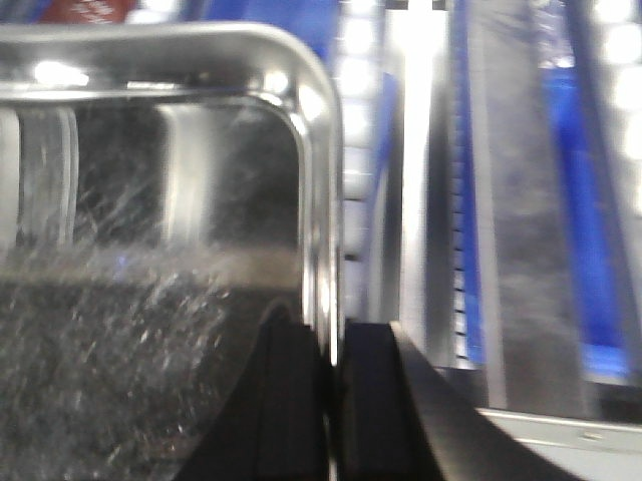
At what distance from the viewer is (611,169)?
0.269m

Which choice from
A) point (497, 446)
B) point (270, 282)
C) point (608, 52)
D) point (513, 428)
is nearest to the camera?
point (497, 446)

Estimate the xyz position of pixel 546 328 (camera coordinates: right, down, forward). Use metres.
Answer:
(0.098, 0.045, 0.217)

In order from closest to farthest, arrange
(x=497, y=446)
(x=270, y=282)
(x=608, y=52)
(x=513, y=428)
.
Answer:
1. (x=497, y=446)
2. (x=270, y=282)
3. (x=513, y=428)
4. (x=608, y=52)

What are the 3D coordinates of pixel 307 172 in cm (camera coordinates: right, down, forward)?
(-0.4, -1.7, 16.4)

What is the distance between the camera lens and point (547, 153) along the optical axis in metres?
0.257

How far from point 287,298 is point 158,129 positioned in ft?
0.243

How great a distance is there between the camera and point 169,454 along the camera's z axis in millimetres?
146

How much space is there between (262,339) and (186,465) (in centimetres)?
3.9

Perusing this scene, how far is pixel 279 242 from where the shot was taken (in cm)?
15.8

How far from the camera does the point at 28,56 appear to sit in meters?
0.173

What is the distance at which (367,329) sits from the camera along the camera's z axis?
0.361 ft

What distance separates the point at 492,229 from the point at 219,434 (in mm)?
191

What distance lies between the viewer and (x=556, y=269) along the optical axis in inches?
8.98

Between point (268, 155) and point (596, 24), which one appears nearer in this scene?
point (268, 155)

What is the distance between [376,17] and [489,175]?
0.185m

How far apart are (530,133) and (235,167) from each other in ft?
0.569

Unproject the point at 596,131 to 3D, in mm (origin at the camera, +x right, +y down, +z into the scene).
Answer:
(155, -52, 282)

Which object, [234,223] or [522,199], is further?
[522,199]

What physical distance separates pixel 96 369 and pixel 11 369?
31 millimetres

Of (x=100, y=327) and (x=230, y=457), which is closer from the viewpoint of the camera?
(x=230, y=457)

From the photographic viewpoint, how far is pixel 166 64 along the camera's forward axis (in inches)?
6.62

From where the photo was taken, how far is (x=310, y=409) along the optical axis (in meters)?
0.083
